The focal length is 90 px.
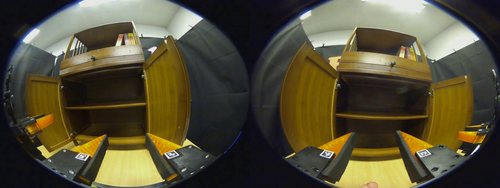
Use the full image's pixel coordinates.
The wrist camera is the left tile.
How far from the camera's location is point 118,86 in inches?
34.59

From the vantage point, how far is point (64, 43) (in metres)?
1.153

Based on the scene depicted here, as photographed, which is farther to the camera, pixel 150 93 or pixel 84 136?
pixel 84 136

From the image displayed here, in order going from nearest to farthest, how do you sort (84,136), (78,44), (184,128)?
(184,128), (84,136), (78,44)

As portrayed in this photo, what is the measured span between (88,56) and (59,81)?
11.59 inches

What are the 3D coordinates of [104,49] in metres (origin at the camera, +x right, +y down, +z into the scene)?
(-0.129, -0.326, 0.460)

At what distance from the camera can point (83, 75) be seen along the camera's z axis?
514mm

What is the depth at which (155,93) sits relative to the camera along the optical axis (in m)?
0.319

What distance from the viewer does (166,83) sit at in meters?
0.225

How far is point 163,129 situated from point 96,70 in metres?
0.489

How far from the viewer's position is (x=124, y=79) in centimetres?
87.7

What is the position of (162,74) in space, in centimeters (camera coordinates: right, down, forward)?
(11.8, -6.9, 24.0)

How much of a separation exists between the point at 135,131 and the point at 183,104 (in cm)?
60.3

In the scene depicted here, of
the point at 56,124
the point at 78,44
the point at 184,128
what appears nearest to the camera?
the point at 184,128

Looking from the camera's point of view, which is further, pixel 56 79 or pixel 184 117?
pixel 56 79

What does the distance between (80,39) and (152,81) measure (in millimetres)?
984

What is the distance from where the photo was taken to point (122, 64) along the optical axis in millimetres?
450

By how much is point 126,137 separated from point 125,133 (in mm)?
74

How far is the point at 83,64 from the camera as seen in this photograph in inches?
18.15

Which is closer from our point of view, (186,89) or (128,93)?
(186,89)

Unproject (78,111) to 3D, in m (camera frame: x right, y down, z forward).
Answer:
(-0.438, 0.187, 0.689)

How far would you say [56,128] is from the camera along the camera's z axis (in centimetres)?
35.8

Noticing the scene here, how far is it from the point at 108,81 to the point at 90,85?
221 millimetres
